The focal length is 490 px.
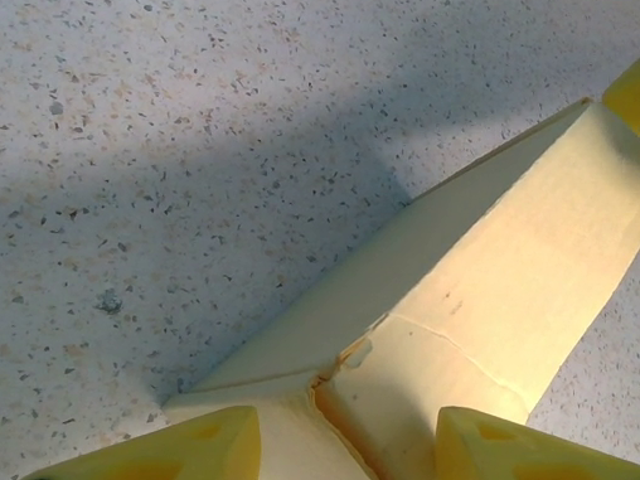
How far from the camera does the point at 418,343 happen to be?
0.096 m

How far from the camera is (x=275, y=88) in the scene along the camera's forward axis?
0.752 feet

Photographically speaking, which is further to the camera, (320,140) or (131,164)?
(320,140)

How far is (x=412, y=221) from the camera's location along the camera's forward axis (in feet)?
0.625

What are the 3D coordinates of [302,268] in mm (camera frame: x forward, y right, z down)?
(208, -7, 12)

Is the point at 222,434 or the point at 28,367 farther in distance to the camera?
the point at 28,367

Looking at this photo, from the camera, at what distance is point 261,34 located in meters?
0.235

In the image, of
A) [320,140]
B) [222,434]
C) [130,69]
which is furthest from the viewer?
[320,140]

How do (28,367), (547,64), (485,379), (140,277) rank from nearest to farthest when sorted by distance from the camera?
(485,379)
(28,367)
(140,277)
(547,64)

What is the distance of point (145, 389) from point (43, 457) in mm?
33

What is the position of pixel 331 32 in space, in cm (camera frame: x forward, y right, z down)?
(26.0, 0.7, -10.9)

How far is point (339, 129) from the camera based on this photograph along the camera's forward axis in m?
0.242

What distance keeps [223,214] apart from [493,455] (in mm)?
149

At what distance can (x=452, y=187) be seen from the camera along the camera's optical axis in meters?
0.198

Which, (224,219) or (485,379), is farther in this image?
(224,219)

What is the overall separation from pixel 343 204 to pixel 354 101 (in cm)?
6.0

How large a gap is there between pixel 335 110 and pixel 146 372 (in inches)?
5.90

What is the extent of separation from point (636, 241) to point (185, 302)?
149mm

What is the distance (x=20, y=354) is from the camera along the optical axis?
0.149m

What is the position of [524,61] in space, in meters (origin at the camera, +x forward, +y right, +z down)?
(0.355, 0.150, -0.131)

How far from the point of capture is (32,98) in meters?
0.174

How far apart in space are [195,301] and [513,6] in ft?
1.107

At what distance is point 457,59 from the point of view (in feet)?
1.023
